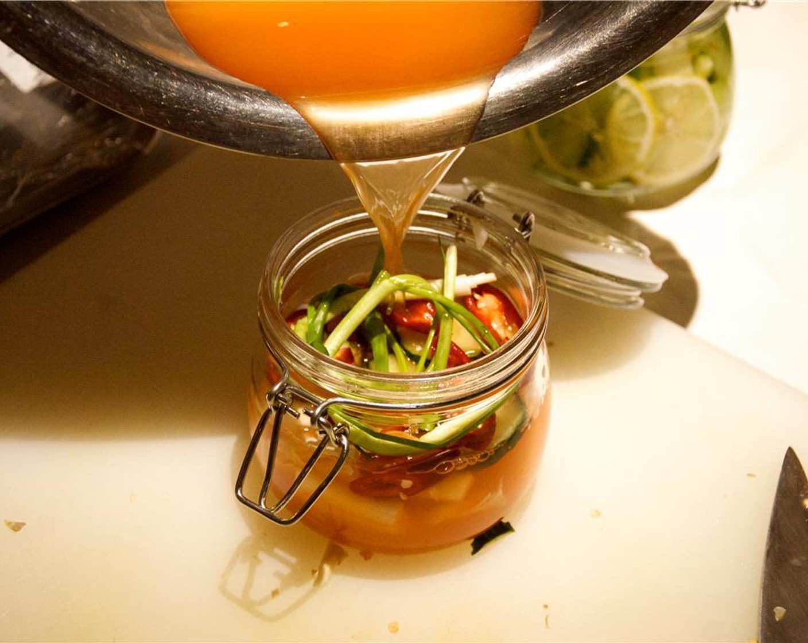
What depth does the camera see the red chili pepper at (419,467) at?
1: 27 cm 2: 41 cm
2
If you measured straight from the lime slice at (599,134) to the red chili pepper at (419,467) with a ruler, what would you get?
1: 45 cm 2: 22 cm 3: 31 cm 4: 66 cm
2
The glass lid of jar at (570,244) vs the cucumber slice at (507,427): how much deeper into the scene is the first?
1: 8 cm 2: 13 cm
1
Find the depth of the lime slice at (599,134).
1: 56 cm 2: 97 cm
1
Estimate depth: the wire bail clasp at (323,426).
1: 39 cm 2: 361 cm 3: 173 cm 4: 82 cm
1
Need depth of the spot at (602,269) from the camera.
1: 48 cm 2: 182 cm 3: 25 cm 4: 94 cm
1
